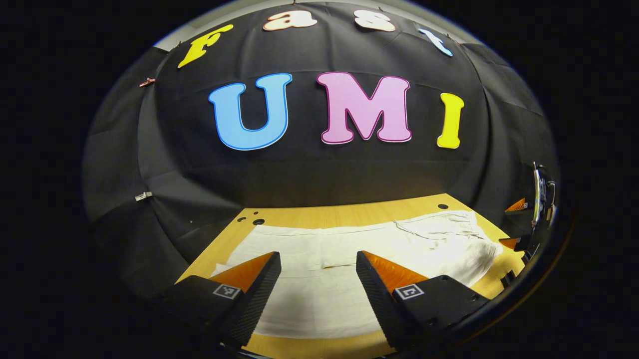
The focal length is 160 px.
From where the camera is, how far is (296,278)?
322 mm

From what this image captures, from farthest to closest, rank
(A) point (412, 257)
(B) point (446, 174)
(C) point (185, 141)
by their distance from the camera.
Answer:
(B) point (446, 174) → (C) point (185, 141) → (A) point (412, 257)

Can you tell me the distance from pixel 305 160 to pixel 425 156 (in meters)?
0.50

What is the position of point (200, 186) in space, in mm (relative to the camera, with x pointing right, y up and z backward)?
(-579, -24, -629)

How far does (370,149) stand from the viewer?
1.797 feet

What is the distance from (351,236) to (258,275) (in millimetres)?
441

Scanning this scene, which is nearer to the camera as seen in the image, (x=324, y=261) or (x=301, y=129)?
(x=324, y=261)

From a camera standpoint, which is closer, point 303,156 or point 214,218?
point 303,156

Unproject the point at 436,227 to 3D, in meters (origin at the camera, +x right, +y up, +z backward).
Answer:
(0.432, -0.187, -0.450)

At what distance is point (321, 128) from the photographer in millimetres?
508

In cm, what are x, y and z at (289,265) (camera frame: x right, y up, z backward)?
(-8.1, -25.7, -37.6)

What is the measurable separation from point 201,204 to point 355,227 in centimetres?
73.9

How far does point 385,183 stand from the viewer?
62.8 centimetres

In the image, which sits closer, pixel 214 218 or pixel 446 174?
pixel 446 174

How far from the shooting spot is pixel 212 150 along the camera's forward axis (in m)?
0.54

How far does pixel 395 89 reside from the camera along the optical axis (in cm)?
42.6

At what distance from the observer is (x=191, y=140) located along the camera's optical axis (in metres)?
0.51

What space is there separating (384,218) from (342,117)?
452mm

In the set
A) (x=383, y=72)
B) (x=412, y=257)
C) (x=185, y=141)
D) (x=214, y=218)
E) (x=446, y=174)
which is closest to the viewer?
(x=412, y=257)

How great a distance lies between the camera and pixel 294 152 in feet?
1.82

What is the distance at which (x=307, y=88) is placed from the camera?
1.448 feet

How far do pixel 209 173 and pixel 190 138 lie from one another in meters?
0.20

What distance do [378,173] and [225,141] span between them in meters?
0.61
